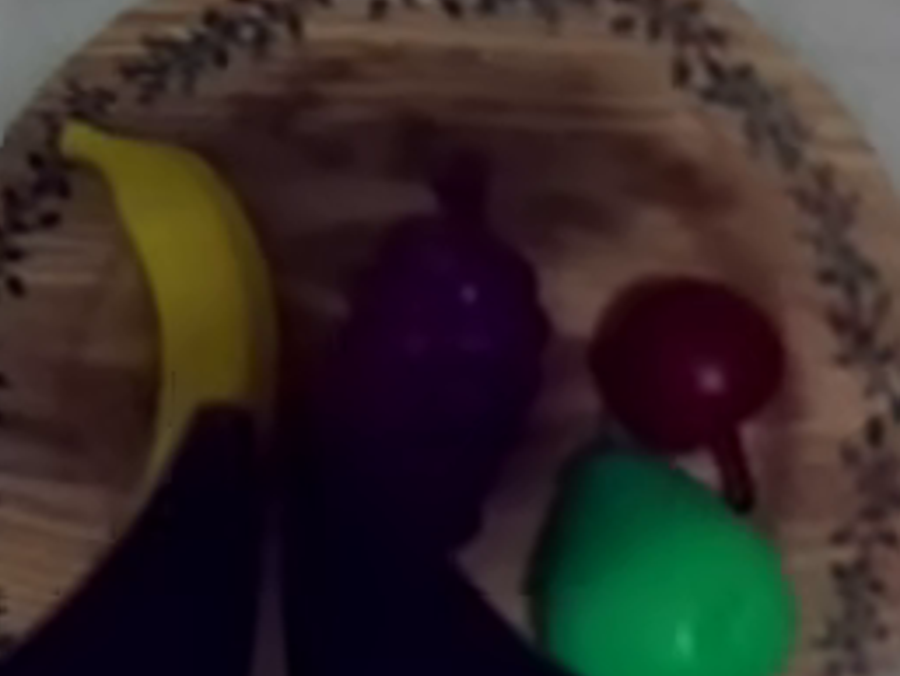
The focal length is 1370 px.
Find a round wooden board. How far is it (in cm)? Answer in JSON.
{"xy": [386, 40], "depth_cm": 40.2}
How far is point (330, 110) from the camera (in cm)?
40.4
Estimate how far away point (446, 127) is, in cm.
39.8
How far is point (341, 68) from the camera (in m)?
0.403
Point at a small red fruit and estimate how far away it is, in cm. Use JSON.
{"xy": [688, 341], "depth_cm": 33.6}
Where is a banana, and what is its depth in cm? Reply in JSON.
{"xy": [180, 211], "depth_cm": 37.4}
